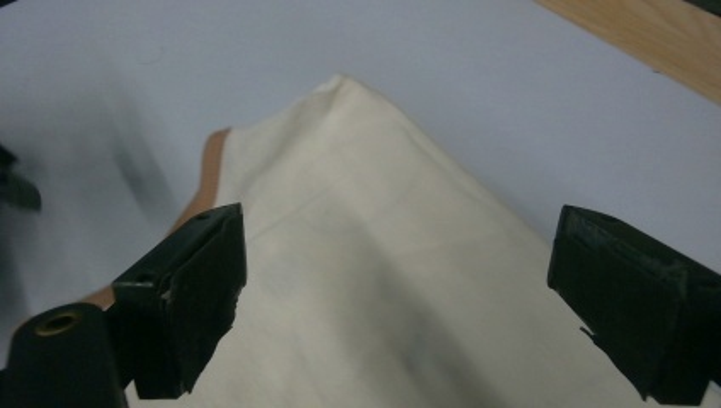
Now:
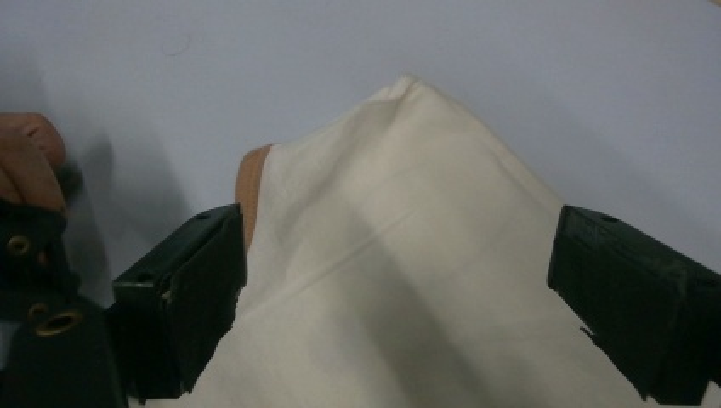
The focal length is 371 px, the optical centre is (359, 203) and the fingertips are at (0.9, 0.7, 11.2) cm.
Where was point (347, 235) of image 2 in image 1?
[293, 195]
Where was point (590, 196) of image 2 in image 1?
[493, 173]
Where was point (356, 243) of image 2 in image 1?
[300, 201]
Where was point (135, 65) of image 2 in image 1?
[112, 71]
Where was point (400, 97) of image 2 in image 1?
[335, 90]
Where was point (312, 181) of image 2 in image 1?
[264, 154]
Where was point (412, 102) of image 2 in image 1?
[344, 94]
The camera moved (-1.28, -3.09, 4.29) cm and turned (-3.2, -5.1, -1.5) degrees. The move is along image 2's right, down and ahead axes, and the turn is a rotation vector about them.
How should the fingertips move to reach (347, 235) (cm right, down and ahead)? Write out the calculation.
Match in image 1: (293, 195)
Lens distortion: small
With the camera's turn undone = (293, 195) rotated by (3.2, 5.1, 1.5) degrees = (327, 173)
Shift in y = 173 - 235 = -62 px
Pixels from centre = 173 - 203 = -30 px
Depth = (focal length * move down - pixels from centre * move ahead) / shift = (371 * (-3.09) - (-30) * 4.29) / (-62) = (-1146.39 - (-128.7)) / (-62) = -1017.69 / (-62) = 16.4 cm
Right of the camera = (x - centre x) * depth / focal length = (347 - 359) * 16.4 / 371 = -0.5 cm
Down from the camera = (y - centre y) * depth / focal length = (235 - 203) * 16.4 / 371 = 1.4 cm
Offset = (right, down, depth) - fingertips = (-0.5, 1.4, 16.4) - (0.9, 0.7, 11.2) = (-1.4, 0.7, 5.2) cm
Between the fingers? no
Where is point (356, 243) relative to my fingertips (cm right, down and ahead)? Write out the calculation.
Match in image 1: (300, 201)
Lens distortion: small
With the camera's turn undone = (300, 201) rotated by (3.2, 5.1, 1.5) degrees = (334, 179)
Shift in y = 179 - 243 = -64 px
Pixels from centre = 179 - 203 = -24 px
Depth = (focal length * move down - pixels from centre * move ahead) / shift = (371 * (-3.09) - (-24) * 4.29) / (-64) = (-1146.39 - (-102.96)) / (-64) = -1043.43 / (-64) = 16.3 cm
Right of the camera = (x - centre x) * depth / focal length = (356 - 359) * 16.3 / 371 = -0.1 cm
Down from the camera = (y - centre y) * depth / focal length = (243 - 203) * 16.3 / 371 = 1.8 cm
Offset = (right, down, depth) - fingertips = (-0.1, 1.8, 16.3) - (0.9, 0.7, 11.2) = (-1.0, 1.1, 5.1) cm
Between the fingers? no
